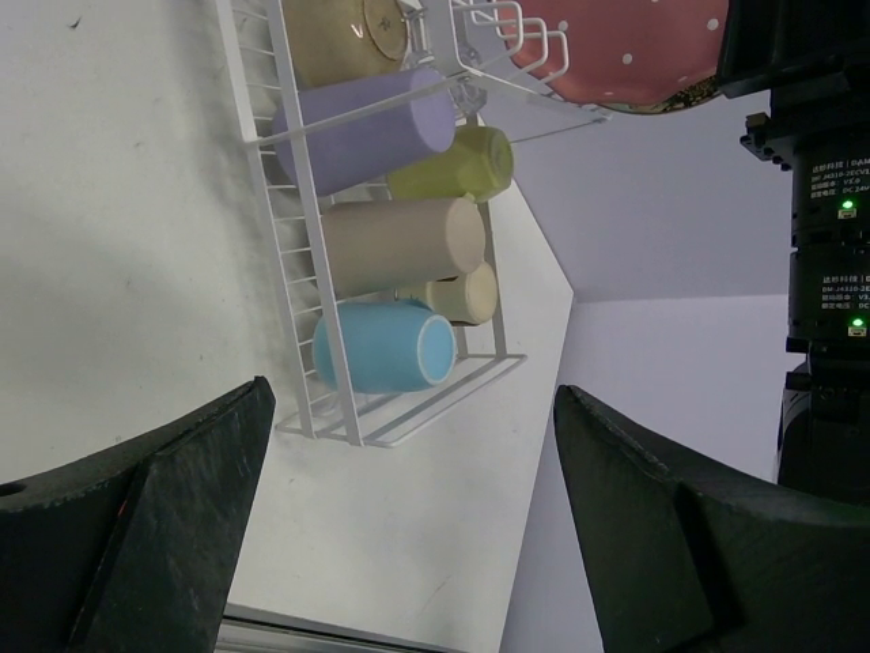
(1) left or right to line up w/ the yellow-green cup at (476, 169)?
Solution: right
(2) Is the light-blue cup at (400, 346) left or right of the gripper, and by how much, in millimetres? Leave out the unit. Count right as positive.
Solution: -22
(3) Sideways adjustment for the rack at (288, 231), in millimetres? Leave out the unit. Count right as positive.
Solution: -132
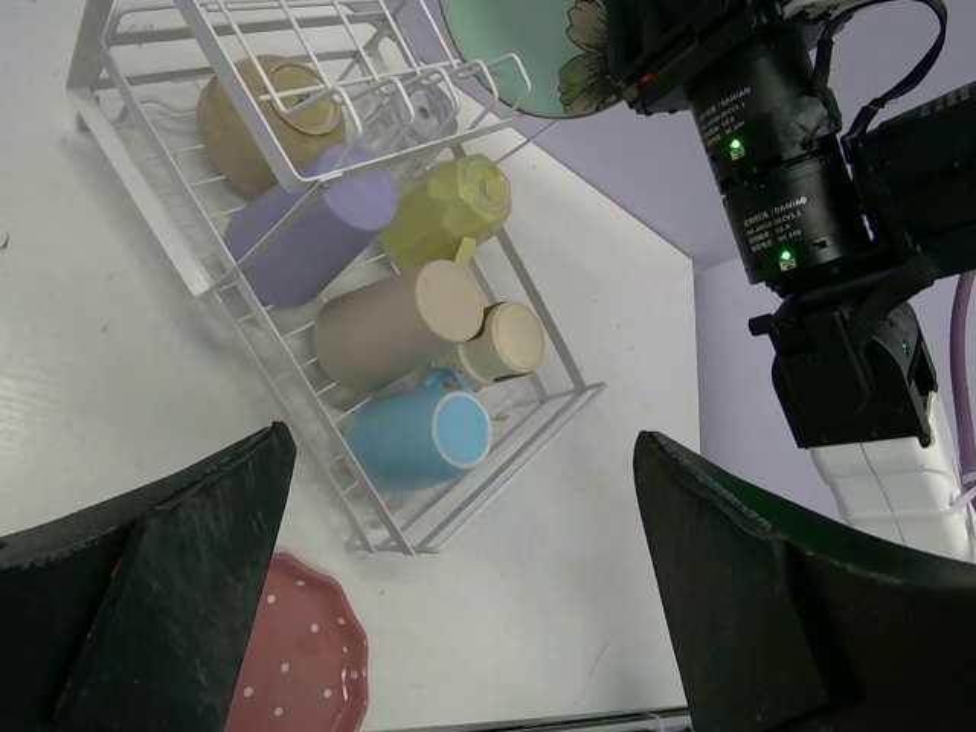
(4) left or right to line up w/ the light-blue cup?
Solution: left
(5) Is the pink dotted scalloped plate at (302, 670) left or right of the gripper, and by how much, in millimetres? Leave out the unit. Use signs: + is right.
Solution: -137
